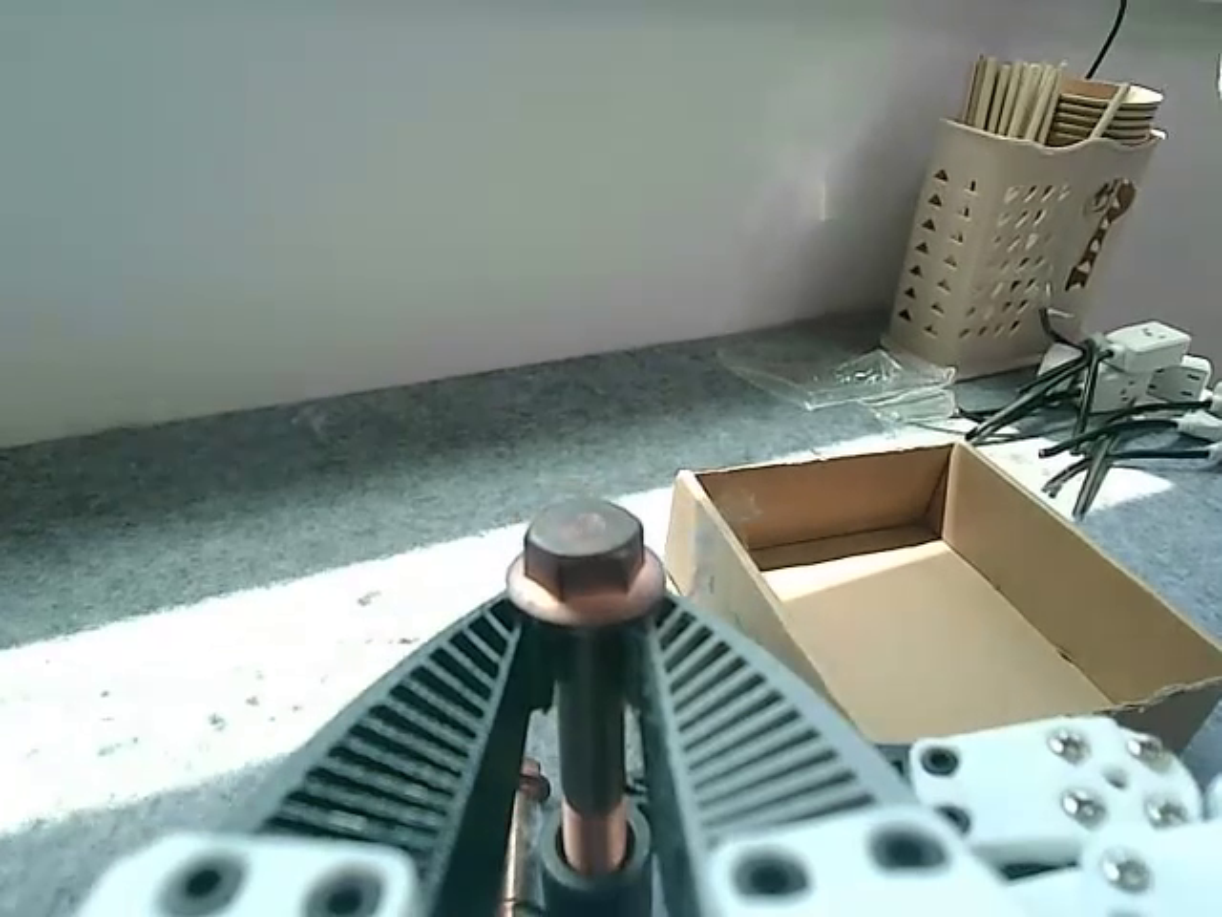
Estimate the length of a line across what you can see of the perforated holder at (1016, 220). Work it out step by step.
True size ≈ 14.9 cm
Edge pixels: (983, 373), (1047, 147)
Apparent size = √((1047 − 983)² + (373 − 147)²) = 235 px
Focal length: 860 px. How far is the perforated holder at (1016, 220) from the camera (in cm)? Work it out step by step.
Depth = focal length × true size ÷ apparent size = 860 × 14.9 ÷ 235 = 54.5 cm
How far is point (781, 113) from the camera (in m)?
0.550
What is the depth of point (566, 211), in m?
0.510
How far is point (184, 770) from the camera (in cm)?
28.1
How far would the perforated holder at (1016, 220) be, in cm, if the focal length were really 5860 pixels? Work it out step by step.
Depth = focal length × true size ÷ apparent size = 5860 × 14.9 ÷ 235 = 371.5 cm
